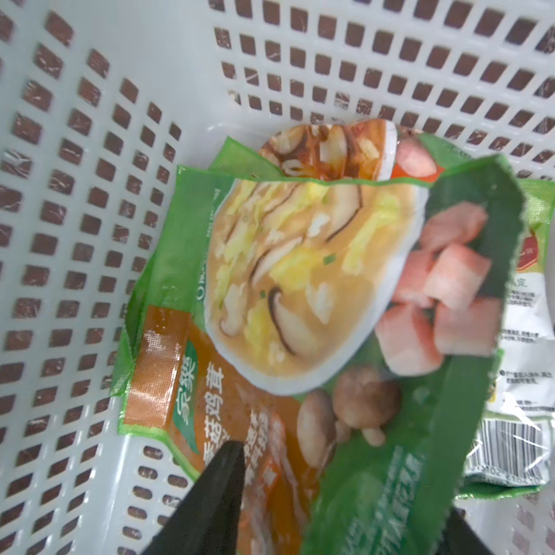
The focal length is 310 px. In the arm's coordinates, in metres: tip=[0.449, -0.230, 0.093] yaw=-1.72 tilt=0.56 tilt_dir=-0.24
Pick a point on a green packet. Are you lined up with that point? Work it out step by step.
Green packet: at (345, 374)
Spot straight below the gripper: (312, 452)
Gap right in the image ≈ 0.006 m
Gap up in the image ≈ 0.026 m
Image right, in the arm's axes = (cos(yaw), sin(yaw)) = (cos(-1.72), sin(-1.72)) = (-0.149, -0.989)
Image up, in the arm's axes = (-sin(yaw), cos(yaw)) = (0.989, -0.149)
Move = gap right * image right + gap up * image up = 0.006 * (-0.149, -0.989) + 0.026 * (0.989, -0.149) = (0.025, -0.010) m
Goal = tip + move = (0.449, -0.230) + (0.025, -0.010) = (0.474, -0.240) m
Length of the move = sqrt(0.025^2 + (-0.010)^2) = 0.027 m
Lined up (within 0.02 m)? 0.027 >= 0.02, so no
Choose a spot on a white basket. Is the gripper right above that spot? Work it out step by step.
White basket: at (9, 253)
Spot straight below the gripper: (312, 452)
Gap right in the image ≈ -0.086 m
Gap up in the image ≈ 0.056 m
Image right, in the arm's axes = (cos(yaw), sin(yaw)) = (cos(-1.72), sin(-1.72)) = (-0.149, -0.989)
Image up, in the arm's axes = (-sin(yaw), cos(yaw)) = (0.989, -0.149)
Move = gap right * image right + gap up * image up = -0.086 * (-0.149, -0.989) + 0.056 * (0.989, -0.149) = (0.068, 0.077) m
Goal = tip + move = (0.449, -0.230) + (0.068, 0.077) = (0.517, -0.153) m
Length of the move = sqrt(0.068^2 + 0.077^2) = 0.103 m
Lined up (within 0.02 m)? 0.103 >= 0.02, so no
